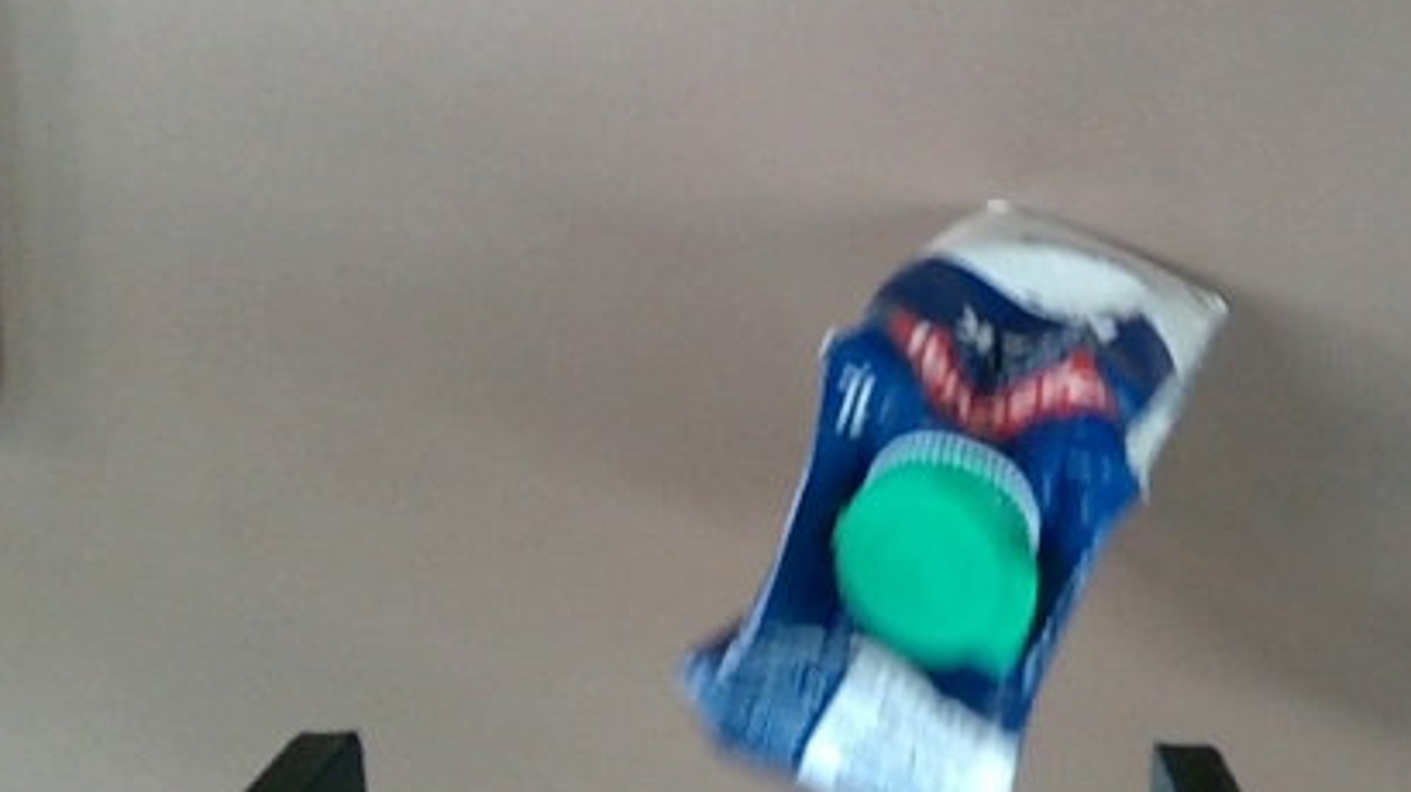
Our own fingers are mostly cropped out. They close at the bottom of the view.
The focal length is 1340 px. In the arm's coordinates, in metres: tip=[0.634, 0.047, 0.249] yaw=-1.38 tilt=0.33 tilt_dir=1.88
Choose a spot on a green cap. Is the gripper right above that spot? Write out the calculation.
Green cap: pixel (937, 576)
Where the gripper would land: (912, 590)
Gap right in the picture ≈ 0.005 m
Gap up in the picture ≈ 0.003 m
Picture right, in the arm's axes = (cos(yaw), sin(yaw)) = (cos(-1.38), sin(-1.38)) = (0.190, -0.982)
Picture up, in the arm's axes = (-sin(yaw), cos(yaw)) = (0.982, 0.190)
Move = gap right × picture right + gap up × picture up = 0.005 × (0.190, -0.982) + 0.003 × (0.982, 0.190) = (0.004, -0.004) m
Target = tip + move = (0.634, 0.047) + (0.004, -0.004) = (0.638, 0.043) m
Length of the move = √(0.004² + (-0.004)²) = 0.006 m
Lined up (within 0.02 m)? 0.006 < 0.02, so yes
